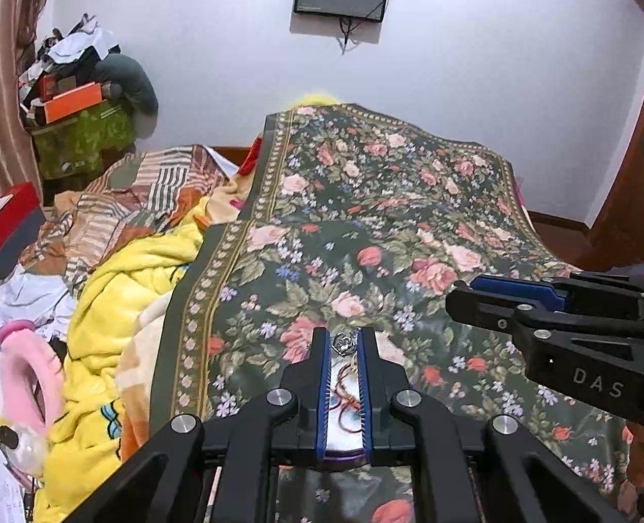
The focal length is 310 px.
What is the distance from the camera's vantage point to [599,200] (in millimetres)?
1625

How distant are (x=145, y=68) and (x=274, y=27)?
27.96 inches

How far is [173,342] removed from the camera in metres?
0.281

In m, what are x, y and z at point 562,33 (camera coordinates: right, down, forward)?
(1.322, -1.301, 0.994)

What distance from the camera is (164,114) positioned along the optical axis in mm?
1395

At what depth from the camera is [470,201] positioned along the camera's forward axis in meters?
0.727

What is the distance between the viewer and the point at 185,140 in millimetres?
1504

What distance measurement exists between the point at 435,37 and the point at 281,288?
1.508 metres

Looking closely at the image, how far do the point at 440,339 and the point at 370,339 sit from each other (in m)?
0.220

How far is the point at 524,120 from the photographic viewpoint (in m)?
1.393

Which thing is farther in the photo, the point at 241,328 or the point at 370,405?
the point at 241,328

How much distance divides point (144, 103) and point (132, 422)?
1.577 metres

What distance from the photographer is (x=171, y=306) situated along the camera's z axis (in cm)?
30.4

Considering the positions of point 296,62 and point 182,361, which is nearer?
point 182,361

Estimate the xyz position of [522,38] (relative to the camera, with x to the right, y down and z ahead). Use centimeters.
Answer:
(103.6, -119.3, 107.9)

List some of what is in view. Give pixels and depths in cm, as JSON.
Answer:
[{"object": "small silver ornament", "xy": [344, 342], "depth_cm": 25.5}, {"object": "bed", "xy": [395, 246], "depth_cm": 36.6}]

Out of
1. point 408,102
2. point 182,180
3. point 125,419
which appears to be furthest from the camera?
point 408,102

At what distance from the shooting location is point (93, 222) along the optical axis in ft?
2.011
